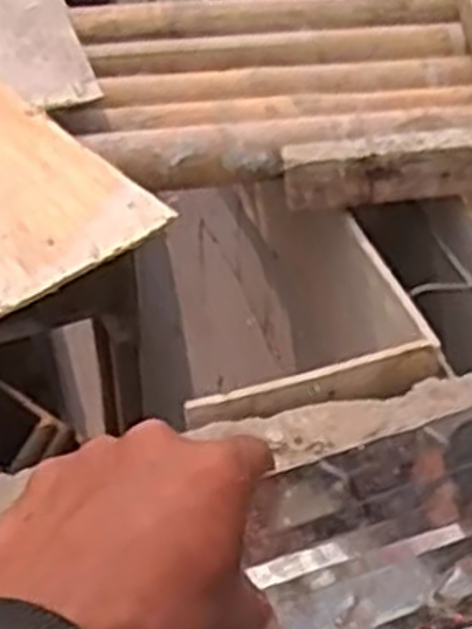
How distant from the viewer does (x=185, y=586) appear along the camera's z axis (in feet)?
1.036

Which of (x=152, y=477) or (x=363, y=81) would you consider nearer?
(x=152, y=477)

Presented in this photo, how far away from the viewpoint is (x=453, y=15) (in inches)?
48.71

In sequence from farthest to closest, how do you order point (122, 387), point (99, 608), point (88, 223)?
point (122, 387), point (88, 223), point (99, 608)

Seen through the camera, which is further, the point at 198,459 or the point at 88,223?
the point at 88,223

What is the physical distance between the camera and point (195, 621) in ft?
1.036

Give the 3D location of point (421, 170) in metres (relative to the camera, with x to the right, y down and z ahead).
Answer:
(0.181, -0.138, 1.058)

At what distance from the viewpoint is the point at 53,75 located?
110.5cm

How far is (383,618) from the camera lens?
1.411ft

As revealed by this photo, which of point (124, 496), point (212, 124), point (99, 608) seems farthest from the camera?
point (212, 124)

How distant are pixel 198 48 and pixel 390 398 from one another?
489 millimetres

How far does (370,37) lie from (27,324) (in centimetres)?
152.6

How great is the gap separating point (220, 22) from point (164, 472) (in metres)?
0.988

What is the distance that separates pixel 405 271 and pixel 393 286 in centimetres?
15.7

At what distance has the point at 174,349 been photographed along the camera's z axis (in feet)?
7.157

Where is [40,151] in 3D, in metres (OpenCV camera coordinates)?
(-0.177, -0.146, 0.987)

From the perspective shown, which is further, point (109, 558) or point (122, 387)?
point (122, 387)

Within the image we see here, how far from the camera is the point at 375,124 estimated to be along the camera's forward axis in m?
1.074

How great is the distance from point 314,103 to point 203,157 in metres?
0.142

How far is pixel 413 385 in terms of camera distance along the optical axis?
93.0 centimetres

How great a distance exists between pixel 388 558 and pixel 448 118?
0.735 meters

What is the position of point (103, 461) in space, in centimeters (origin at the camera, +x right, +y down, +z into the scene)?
(-4.5, 4.9, 35.3)

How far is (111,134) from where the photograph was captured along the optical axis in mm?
1075
